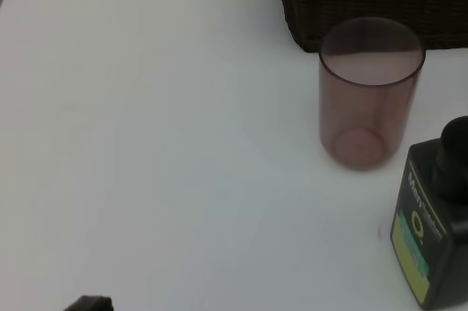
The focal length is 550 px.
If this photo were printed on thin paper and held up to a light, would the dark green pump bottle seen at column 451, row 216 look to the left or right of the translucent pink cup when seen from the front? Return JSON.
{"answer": "right"}

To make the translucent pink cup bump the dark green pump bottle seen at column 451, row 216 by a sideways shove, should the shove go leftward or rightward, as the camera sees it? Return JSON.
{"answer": "rightward"}

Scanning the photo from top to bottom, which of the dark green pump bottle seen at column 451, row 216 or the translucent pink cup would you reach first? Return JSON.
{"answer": "the translucent pink cup"}

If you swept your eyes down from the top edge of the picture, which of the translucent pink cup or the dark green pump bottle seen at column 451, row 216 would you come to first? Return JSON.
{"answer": "the translucent pink cup"}

